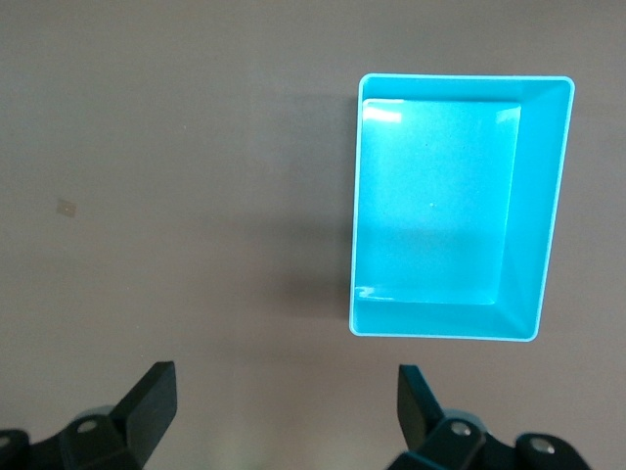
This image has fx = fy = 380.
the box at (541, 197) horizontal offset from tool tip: 29.5 cm right
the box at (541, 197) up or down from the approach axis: up
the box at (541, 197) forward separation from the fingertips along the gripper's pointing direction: 31.1 cm
